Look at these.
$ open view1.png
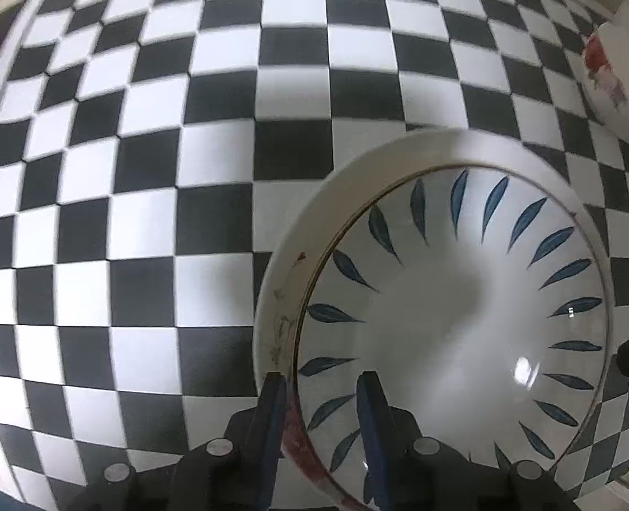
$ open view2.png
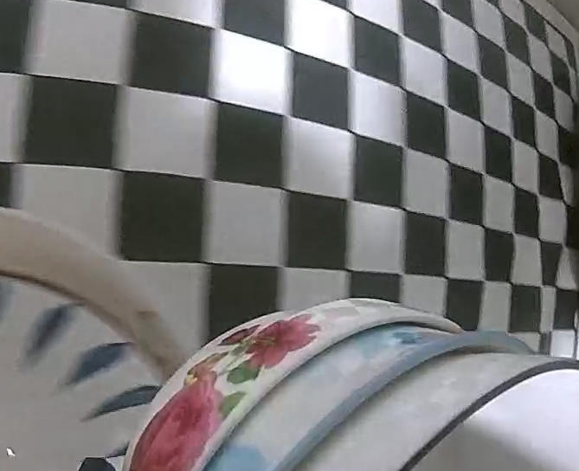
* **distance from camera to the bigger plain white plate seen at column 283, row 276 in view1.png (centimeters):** 16.8
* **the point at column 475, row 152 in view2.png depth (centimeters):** 35.5
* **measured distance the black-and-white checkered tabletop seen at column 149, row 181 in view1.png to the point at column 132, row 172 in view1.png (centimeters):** 1.5
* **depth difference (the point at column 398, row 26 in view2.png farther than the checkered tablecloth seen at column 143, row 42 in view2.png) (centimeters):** 9.7
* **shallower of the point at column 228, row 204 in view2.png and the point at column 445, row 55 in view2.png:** point at column 228, row 204 in view2.png
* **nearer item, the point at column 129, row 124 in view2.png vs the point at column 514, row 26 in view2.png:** point at column 129, row 124 in view2.png
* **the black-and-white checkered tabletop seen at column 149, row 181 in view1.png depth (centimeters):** 21.0
